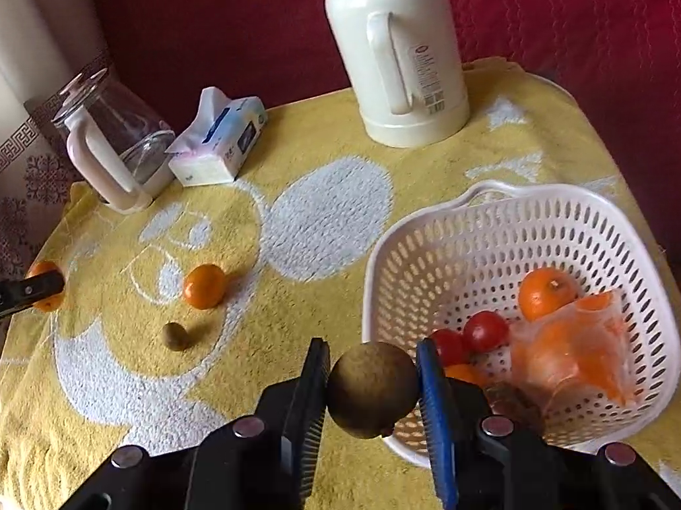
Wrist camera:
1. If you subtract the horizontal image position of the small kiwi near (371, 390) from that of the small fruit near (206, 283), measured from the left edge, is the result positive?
no
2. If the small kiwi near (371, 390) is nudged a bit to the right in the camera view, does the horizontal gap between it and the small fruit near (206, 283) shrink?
no
